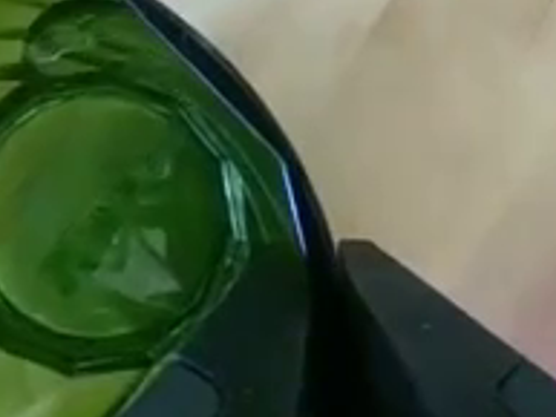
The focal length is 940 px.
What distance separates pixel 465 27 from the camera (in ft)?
0.635

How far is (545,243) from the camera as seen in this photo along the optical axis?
7.71 inches

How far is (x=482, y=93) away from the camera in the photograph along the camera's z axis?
194mm

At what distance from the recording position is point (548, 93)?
193 mm

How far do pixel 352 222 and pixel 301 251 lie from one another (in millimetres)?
100

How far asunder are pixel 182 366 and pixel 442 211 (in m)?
0.131

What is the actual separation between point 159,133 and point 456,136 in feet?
0.280

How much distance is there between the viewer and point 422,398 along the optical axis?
0.072m

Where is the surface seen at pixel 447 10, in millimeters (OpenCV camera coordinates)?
(35, -42, 193)

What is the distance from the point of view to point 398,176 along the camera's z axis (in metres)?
0.198

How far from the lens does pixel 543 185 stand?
0.639ft

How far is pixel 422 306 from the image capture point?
0.089 meters

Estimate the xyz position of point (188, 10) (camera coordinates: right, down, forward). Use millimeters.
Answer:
(-20, -44, 200)

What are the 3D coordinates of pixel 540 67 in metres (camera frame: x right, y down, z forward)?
(0.054, -0.029, 0.192)

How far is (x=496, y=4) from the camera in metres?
0.192
